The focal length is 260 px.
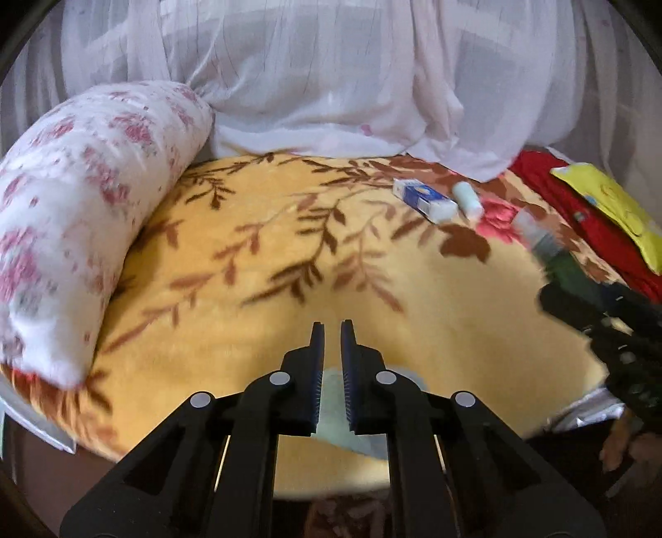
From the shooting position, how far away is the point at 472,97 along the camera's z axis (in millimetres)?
483

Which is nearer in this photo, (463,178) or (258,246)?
(258,246)

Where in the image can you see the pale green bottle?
(331, 418)

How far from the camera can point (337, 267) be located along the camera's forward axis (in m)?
0.307

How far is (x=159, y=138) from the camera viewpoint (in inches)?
11.55

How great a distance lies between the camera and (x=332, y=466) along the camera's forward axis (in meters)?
0.140

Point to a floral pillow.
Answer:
(82, 207)

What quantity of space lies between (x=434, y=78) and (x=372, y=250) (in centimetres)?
42.2

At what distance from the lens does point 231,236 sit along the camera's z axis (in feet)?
1.086

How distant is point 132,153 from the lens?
0.774 ft

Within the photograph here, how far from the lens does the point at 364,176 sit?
1.628 feet

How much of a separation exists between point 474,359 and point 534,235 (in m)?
0.117

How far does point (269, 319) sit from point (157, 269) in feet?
0.652

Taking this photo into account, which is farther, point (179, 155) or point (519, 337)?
point (179, 155)

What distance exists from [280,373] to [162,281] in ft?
0.901

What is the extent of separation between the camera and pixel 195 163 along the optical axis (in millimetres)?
568

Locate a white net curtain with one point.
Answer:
(331, 74)

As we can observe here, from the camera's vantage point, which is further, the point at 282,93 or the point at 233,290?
the point at 282,93

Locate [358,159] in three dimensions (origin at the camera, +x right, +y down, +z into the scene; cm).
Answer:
(5.8, -25.4, 55.0)

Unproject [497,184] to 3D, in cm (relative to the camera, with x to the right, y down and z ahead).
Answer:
(41.3, -21.4, 51.8)
